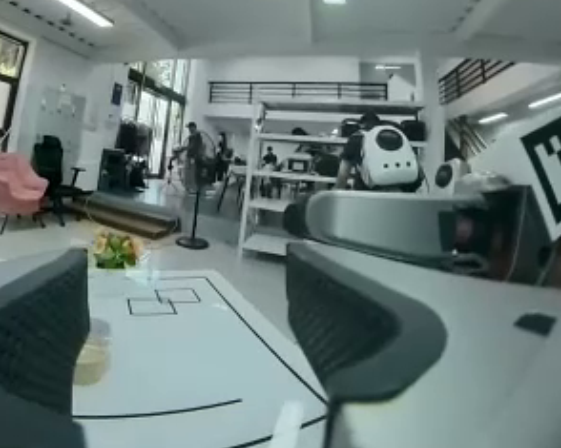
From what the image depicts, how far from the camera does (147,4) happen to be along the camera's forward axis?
2.32 m

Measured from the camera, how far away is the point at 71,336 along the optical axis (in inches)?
2.99

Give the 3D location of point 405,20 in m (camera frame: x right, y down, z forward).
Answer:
(1.577, -2.131, 2.746)

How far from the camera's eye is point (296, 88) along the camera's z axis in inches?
155.83

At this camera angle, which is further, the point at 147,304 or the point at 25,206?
the point at 25,206

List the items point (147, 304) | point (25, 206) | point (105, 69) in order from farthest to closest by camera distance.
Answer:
1. point (105, 69)
2. point (25, 206)
3. point (147, 304)

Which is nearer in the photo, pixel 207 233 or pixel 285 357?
pixel 285 357

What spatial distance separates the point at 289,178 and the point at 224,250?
3.697ft

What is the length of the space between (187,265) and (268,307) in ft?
3.00

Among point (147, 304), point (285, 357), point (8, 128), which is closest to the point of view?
point (285, 357)

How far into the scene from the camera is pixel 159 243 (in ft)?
10.41

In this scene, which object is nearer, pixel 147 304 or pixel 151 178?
pixel 147 304

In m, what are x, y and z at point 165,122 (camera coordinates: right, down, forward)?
(-1.770, -1.520, 4.039)

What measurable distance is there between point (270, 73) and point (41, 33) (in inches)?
137.07

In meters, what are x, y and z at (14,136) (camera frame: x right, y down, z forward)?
(-3.513, -0.916, 2.683)

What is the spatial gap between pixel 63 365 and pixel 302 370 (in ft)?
1.56

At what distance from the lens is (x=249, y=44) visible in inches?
125.47

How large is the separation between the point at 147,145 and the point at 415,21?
4143 mm

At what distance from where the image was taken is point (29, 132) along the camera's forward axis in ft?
9.00

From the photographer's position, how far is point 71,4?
1699 millimetres

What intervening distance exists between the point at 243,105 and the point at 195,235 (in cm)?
198.0

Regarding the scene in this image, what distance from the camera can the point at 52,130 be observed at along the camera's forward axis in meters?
3.03

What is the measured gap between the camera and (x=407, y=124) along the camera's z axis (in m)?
3.13
